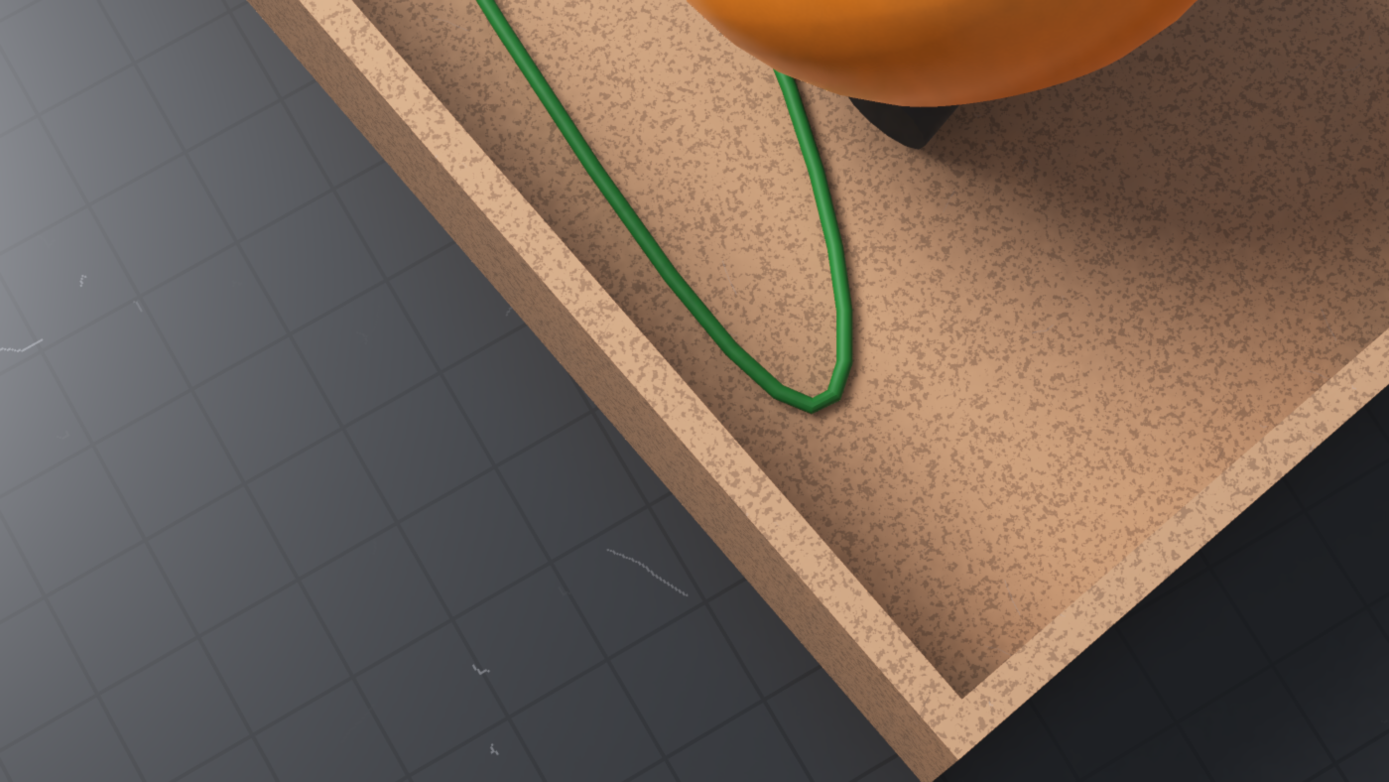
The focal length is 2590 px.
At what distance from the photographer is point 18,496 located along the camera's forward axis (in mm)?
599

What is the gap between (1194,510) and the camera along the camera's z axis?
52.2 centimetres

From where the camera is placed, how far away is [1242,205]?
61.0 cm

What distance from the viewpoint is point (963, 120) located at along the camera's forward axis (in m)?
0.615

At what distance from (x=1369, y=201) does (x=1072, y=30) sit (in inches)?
5.58

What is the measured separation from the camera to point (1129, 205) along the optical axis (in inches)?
24.04

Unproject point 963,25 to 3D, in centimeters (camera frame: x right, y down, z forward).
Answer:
(5.1, -7.0, 49.4)

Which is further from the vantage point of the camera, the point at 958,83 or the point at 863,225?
the point at 863,225

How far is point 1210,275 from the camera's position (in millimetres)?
607

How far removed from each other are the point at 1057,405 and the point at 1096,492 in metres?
0.022

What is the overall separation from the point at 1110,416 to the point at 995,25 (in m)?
0.135

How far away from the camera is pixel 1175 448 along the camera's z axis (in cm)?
59.8

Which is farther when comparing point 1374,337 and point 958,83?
point 1374,337

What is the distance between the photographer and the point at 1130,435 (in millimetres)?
598

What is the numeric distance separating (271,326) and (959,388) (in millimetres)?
161

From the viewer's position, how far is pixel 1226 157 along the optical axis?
0.613 meters

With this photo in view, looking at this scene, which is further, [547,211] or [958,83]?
[547,211]

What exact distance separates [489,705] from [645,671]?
0.036m

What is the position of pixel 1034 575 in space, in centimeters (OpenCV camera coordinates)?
(7.7, 4.2, 59.1)

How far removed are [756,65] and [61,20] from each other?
0.168m

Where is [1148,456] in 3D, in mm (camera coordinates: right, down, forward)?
(105, 15, 597)
